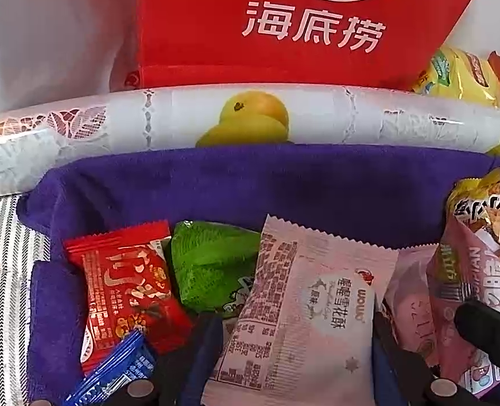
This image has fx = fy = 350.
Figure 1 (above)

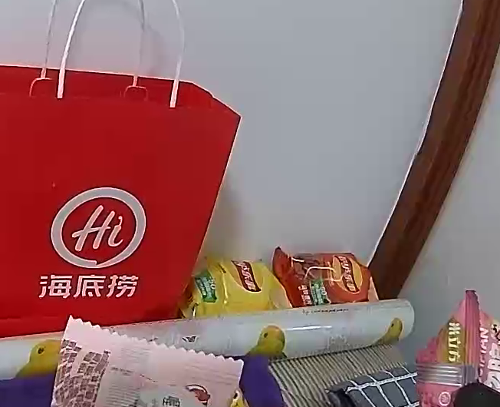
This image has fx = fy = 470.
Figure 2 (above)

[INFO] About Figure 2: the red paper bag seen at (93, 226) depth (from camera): 15.4 inches
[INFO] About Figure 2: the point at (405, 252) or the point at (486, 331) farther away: the point at (405, 252)
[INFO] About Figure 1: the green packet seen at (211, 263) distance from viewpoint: 5.9 inches
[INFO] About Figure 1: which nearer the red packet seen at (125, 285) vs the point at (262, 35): the red packet seen at (125, 285)
